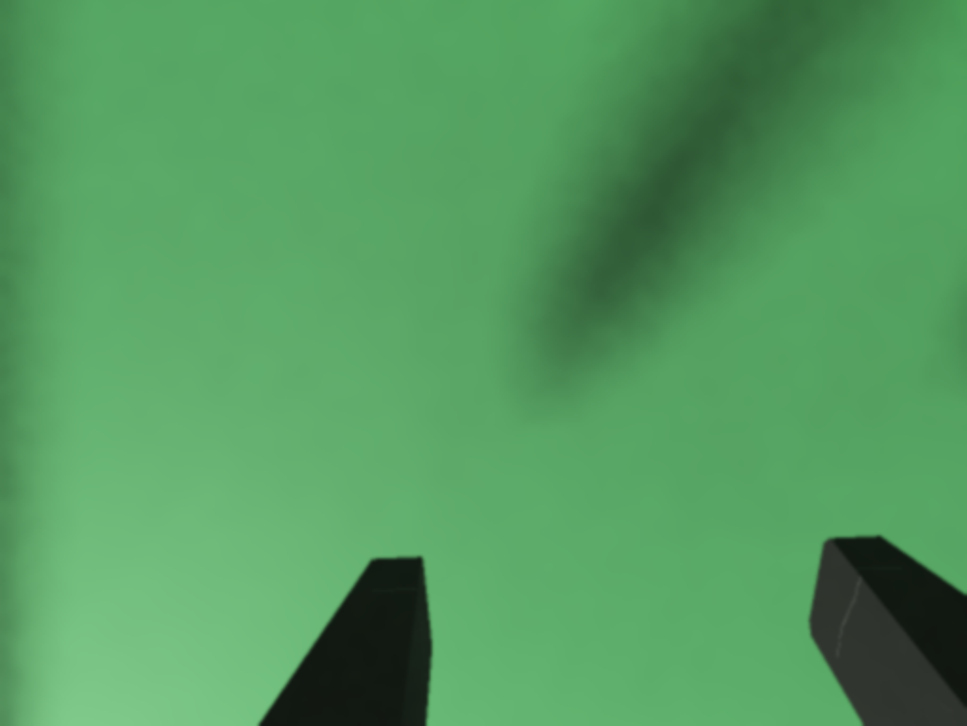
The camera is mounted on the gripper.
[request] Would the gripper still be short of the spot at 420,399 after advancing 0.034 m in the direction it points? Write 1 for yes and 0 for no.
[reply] 0
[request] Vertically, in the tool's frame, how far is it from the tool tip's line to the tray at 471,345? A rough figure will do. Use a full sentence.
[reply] According to the wrist camera, the tray sits relative to the claw's center line at 0.03 m up.
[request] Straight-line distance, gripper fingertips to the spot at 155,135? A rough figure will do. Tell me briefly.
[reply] Distance from the fingertips to the spot at 155,135: 0.08 m.
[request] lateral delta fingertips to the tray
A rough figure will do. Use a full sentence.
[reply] The sideways correction needed to align the end effector with the tray is 0.02 m to the left.
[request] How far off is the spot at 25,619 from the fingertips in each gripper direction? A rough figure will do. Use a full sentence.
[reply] The gripper-frame move from the fingertips to the spot at 25,619 is 0.10 m to the left, 0.02 m down and 0.02 m forward.
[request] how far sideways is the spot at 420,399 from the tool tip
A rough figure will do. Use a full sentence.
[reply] Relative to the jaws, the side-to-side position of the spot at 420,399 is 0.03 m to the left.
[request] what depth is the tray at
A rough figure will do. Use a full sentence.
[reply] The tray has a depth from the camera of 0.09 m.
